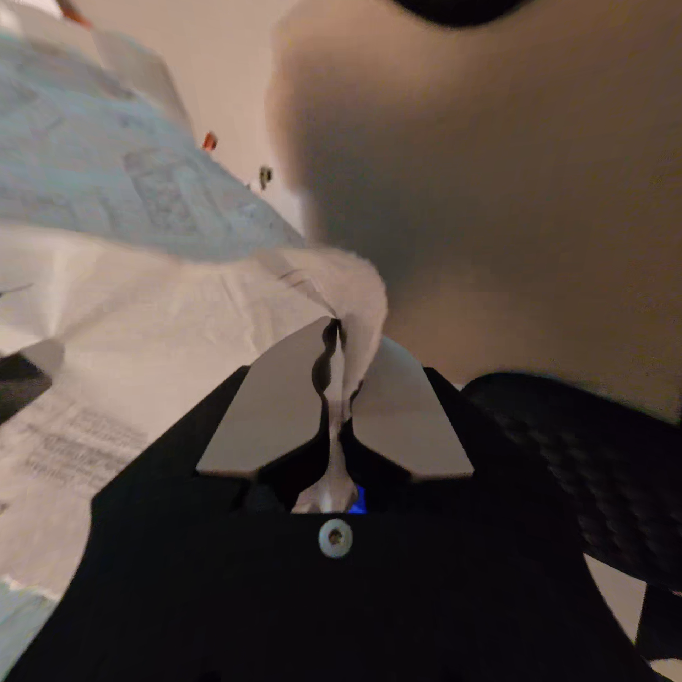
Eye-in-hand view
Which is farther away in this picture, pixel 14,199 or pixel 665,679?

pixel 665,679

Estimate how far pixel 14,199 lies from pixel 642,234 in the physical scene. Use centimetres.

24.0 cm

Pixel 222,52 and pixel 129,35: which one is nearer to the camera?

pixel 222,52

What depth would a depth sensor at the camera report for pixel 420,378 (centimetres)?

9.0 cm

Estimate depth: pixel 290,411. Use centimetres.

7.8 cm

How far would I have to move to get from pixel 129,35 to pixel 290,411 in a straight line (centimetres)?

30.6 cm

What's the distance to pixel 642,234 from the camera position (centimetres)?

12.3 cm

